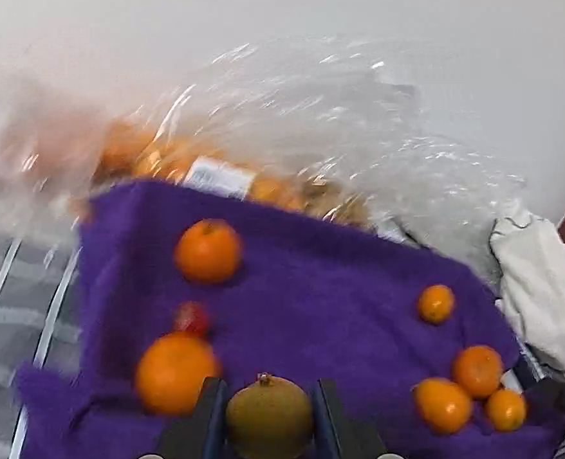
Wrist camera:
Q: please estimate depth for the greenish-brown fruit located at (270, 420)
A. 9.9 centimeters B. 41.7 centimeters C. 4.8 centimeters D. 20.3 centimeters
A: A. 9.9 centimeters
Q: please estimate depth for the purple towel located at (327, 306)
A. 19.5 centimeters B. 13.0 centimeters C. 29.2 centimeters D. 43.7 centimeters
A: C. 29.2 centimeters
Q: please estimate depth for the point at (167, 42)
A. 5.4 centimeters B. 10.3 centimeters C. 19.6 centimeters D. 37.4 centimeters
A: D. 37.4 centimeters
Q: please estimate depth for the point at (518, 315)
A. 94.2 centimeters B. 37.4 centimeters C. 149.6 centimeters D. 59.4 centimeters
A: B. 37.4 centimeters
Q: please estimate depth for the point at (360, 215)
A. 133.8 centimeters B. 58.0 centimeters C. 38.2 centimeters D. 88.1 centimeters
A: C. 38.2 centimeters
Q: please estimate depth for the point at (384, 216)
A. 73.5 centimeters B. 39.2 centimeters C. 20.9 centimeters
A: B. 39.2 centimeters
